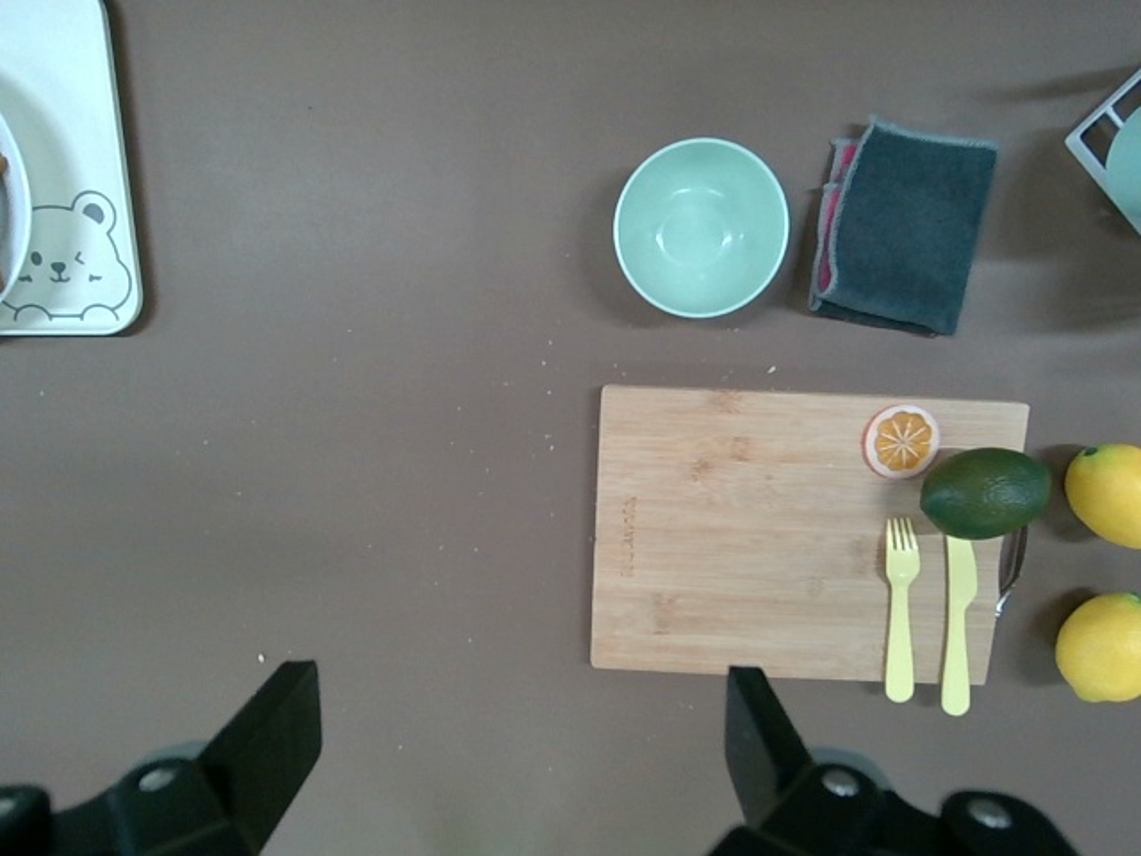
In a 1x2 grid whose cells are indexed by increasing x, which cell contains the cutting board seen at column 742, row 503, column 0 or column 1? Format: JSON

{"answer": "column 1"}

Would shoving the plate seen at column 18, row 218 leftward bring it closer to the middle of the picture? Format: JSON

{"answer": "no"}

